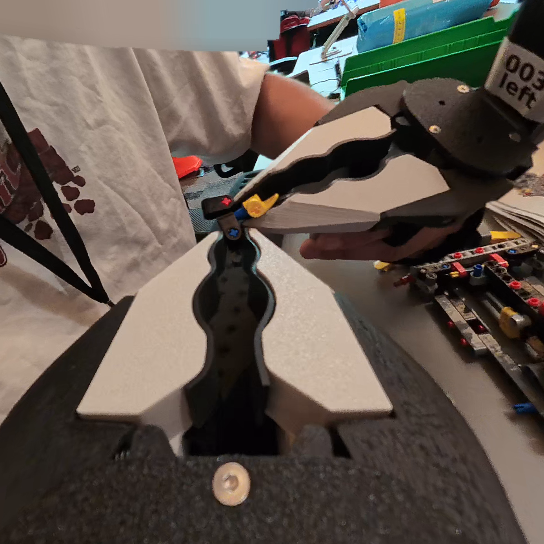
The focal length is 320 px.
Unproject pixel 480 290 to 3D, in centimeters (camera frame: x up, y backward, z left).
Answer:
(-1.3, -26.9, -15.9)

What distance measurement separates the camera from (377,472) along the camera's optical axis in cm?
5.4

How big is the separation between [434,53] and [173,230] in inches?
24.48

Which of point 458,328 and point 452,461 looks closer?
point 452,461

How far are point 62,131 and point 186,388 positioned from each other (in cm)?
25.5

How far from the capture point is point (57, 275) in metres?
0.216

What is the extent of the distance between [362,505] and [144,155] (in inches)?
12.88

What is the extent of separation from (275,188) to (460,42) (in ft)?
2.249

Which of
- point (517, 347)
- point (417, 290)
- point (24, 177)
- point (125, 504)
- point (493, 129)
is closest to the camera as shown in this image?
point (125, 504)

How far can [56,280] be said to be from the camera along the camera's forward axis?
0.229 meters

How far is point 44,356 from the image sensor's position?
207mm

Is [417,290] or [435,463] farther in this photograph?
[417,290]

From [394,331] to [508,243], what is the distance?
0.375 ft

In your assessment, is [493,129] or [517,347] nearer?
[493,129]

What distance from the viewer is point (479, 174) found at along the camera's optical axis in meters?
0.168

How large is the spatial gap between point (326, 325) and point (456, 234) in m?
0.186

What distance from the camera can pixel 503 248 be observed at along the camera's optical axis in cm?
27.2

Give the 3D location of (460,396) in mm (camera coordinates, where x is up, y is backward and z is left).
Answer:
(-78, -216, -116)

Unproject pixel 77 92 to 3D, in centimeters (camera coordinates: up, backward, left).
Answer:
(14.5, -23.4, 15.8)

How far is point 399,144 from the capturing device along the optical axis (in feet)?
0.622

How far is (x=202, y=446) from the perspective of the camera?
19.8cm

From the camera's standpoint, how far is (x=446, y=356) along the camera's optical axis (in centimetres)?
23.7

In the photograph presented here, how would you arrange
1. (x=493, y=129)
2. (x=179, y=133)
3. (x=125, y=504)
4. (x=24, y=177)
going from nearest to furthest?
(x=125, y=504) → (x=493, y=129) → (x=24, y=177) → (x=179, y=133)
